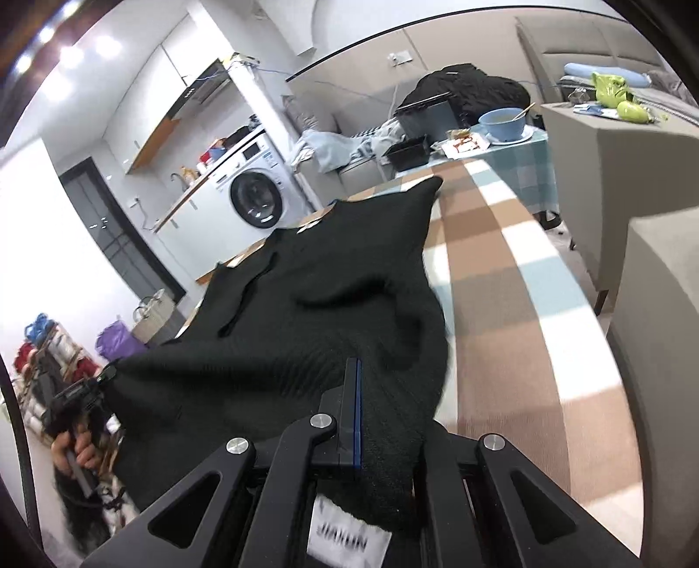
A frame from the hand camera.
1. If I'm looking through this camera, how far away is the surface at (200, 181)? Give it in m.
Roughly 2.052 m.
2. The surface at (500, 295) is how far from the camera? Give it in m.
0.202 m, roughly.
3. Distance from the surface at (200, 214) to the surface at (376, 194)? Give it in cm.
Roughly 254.8 cm in a straight line.
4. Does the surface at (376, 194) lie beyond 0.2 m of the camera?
Yes
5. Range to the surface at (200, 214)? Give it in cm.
Depth: 233.0 cm.
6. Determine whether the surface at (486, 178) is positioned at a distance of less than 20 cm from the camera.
No
